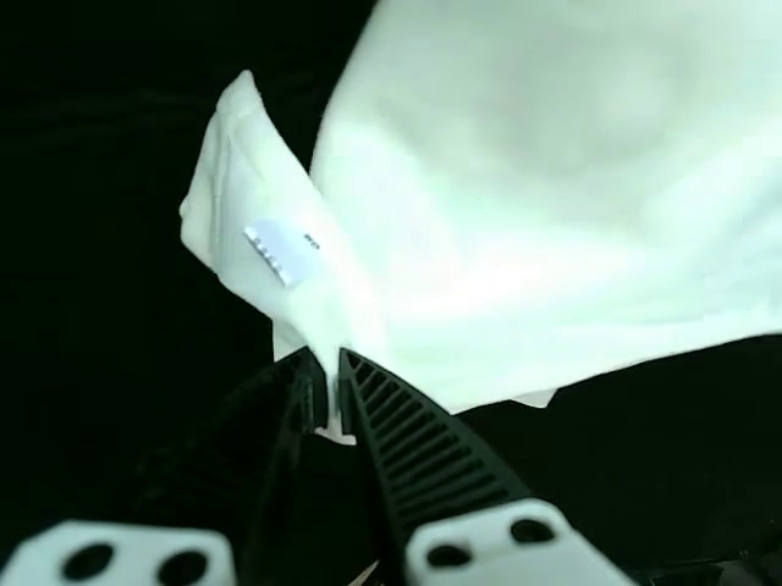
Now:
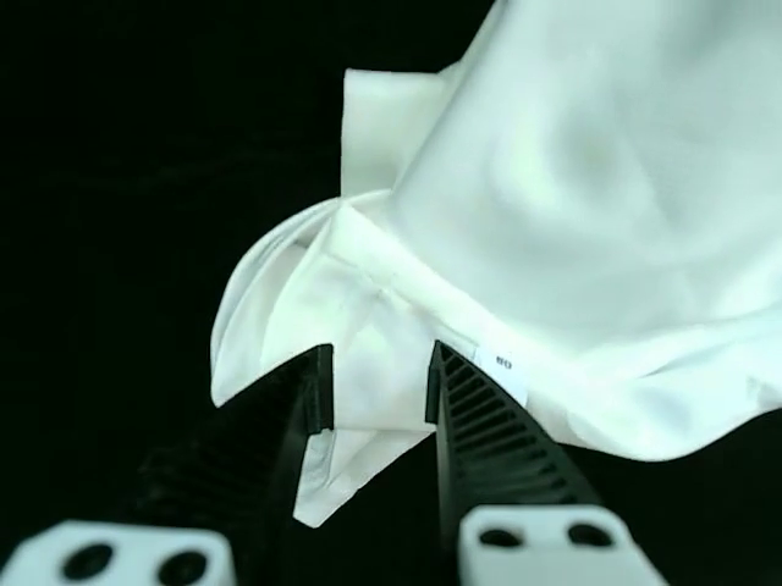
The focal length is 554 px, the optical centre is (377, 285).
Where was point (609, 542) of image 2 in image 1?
on the gripper
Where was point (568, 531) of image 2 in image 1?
on the gripper
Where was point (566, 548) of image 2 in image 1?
on the gripper
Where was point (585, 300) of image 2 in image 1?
out of view
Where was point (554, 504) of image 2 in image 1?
on the gripper
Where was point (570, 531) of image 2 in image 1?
on the gripper
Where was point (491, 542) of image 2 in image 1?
on the gripper
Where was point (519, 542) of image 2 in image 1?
on the gripper
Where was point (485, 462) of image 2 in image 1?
on the gripper
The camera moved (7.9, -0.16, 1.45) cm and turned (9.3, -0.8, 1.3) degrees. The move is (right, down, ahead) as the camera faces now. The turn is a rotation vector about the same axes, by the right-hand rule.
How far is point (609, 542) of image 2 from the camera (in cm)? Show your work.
Same point in image 1: it moves with the camera, so can't triangulate
Depth by eye ~ 7.7 cm
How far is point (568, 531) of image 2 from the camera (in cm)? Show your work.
Same point in image 1: it moves with the camera, so can't triangulate
Depth by eye ~ 7.9 cm
